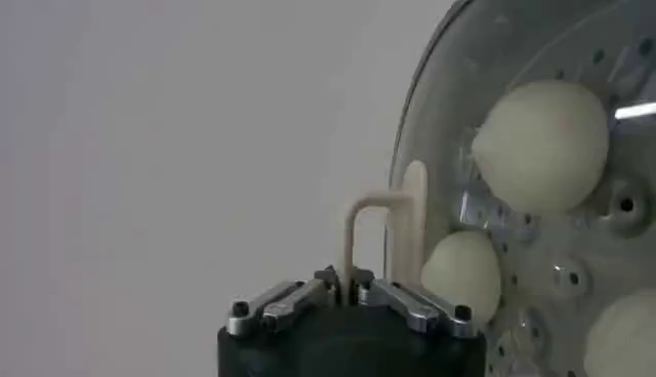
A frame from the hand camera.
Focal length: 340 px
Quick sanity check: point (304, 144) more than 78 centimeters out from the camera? nope
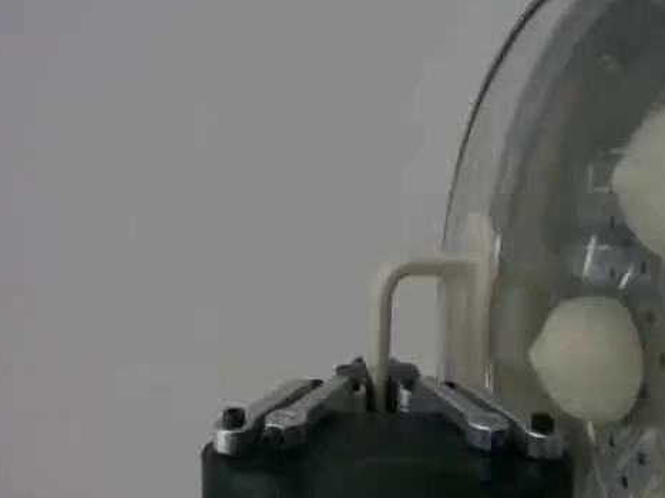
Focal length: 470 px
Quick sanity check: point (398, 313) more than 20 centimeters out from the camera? yep
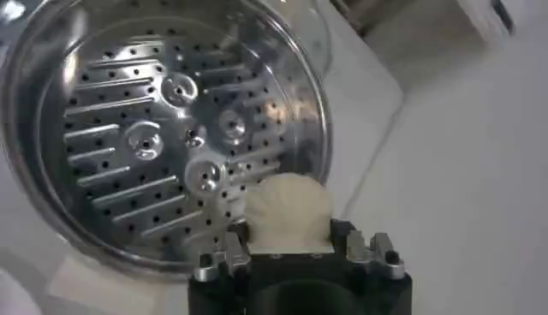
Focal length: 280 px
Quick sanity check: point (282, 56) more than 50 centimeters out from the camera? nope
